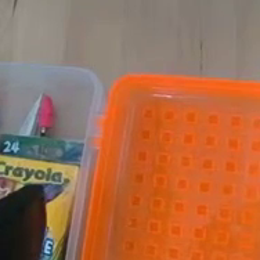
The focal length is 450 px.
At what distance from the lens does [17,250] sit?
93 mm

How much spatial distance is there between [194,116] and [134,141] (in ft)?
0.16

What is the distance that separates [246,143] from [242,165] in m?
0.02

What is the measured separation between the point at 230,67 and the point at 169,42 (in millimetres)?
53

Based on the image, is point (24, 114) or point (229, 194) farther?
point (24, 114)

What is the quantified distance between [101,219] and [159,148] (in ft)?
0.22

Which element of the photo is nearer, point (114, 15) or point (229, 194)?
point (229, 194)

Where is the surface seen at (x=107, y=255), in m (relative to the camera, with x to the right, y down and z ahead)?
(-0.016, 0.093, 0.342)

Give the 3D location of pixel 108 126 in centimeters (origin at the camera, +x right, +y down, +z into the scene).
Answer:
(-1.5, -0.3, 34.6)

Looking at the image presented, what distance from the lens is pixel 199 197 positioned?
333 millimetres

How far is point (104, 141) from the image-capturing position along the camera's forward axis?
0.34 meters

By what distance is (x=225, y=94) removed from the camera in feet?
1.08

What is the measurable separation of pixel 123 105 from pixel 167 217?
0.299 feet

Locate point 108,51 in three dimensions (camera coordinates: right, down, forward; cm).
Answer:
(-1.7, -6.4, 37.6)

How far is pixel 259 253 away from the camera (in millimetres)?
315

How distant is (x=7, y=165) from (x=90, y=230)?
2.98 inches

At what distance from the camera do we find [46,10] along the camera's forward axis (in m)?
0.40

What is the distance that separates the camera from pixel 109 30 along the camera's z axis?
37.9 centimetres

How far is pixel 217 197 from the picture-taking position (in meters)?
0.33

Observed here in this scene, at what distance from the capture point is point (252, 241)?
318 mm

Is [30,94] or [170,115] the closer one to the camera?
[170,115]
